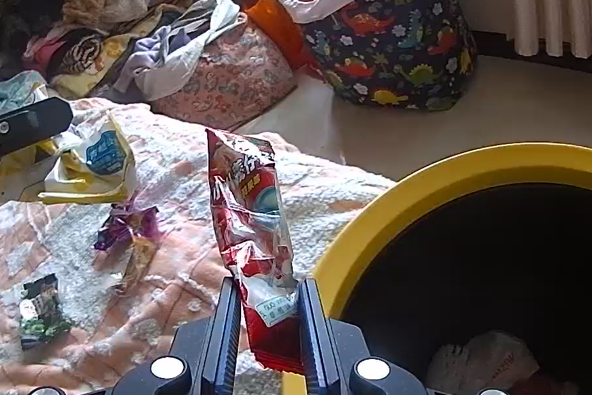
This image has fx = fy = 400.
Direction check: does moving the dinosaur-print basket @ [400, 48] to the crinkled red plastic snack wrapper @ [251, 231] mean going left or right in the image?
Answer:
left
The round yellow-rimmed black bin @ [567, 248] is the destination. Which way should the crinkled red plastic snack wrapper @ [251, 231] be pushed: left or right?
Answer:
right
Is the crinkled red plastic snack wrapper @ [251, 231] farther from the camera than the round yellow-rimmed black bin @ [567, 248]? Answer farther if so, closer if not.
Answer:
closer
